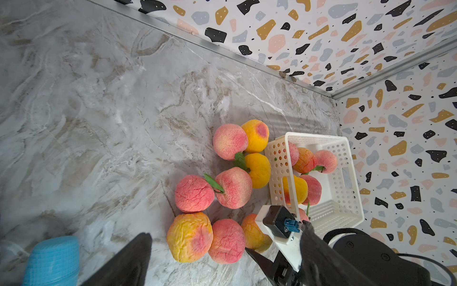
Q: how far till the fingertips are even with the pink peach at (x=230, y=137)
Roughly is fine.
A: Along the tool axis, the pink peach at (x=230, y=137) sits beyond the tool tip by 0.21 m.
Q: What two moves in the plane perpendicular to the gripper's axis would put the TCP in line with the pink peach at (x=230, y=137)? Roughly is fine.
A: To center the pink peach at (x=230, y=137) on the tool axis, the gripper moves 0.01 m to the right and 0.03 m down.
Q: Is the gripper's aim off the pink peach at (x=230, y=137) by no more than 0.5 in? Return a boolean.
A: False
